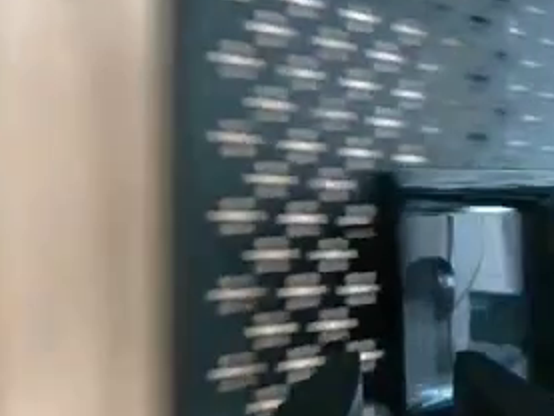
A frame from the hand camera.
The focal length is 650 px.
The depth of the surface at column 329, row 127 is 0.15 m.
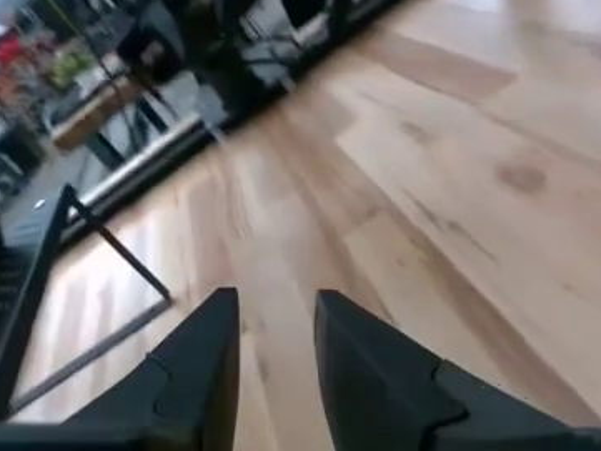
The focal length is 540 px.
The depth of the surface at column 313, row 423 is 0.29 m.
